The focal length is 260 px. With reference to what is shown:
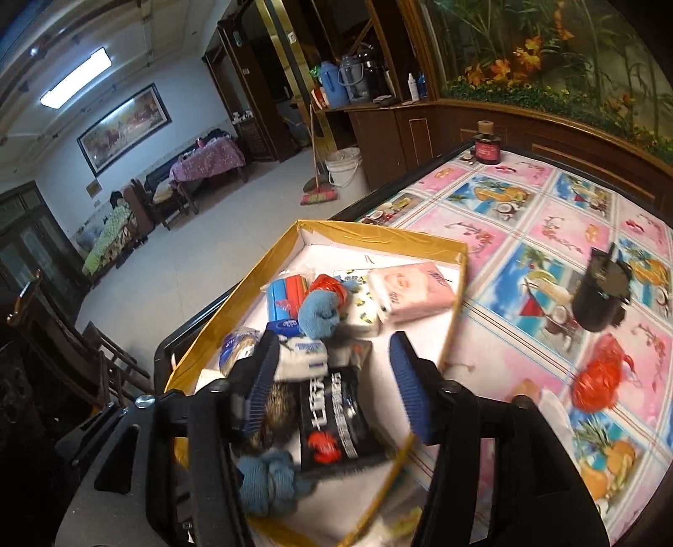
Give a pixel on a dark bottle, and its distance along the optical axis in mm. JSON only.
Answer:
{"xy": [488, 145], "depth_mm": 403}

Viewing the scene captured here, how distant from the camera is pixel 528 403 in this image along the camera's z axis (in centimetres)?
6.1

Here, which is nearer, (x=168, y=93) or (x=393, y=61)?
(x=393, y=61)

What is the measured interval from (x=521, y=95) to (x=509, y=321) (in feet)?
3.92

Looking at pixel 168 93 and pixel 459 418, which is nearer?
pixel 459 418

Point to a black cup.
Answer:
(600, 301)

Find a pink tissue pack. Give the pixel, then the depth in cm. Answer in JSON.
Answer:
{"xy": [414, 290], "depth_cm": 23.0}

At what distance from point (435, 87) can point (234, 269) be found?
5.979ft

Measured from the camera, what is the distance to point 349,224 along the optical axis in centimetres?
31.9

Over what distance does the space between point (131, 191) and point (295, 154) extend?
107.84 inches

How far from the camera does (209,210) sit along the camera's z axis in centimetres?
308.3

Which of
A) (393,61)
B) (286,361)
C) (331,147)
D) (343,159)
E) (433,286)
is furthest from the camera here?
(331,147)

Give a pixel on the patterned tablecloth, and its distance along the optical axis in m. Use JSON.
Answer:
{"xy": [543, 223], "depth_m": 0.278}

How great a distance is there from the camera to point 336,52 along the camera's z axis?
4.995 feet

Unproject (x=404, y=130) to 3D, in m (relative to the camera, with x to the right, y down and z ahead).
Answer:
(0.405, -0.821, 1.274)

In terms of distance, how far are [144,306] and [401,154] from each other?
2514 mm

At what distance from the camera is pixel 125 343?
1.71m

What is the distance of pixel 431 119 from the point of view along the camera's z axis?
1.17m

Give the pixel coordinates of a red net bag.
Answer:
(597,379)

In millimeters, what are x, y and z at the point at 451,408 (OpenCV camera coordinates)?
(36, 41, 66)

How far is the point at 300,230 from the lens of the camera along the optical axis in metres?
0.36

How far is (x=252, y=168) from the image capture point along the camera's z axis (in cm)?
385.6
